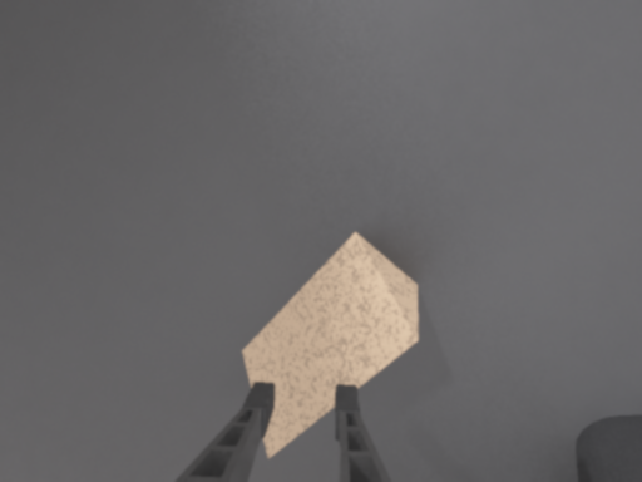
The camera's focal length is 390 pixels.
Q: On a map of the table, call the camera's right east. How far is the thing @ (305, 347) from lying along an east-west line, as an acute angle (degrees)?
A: 51 degrees
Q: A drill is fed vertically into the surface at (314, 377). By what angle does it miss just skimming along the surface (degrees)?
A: 41 degrees
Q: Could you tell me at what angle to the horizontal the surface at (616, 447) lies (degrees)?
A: 90 degrees
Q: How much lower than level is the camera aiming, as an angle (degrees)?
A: 65 degrees
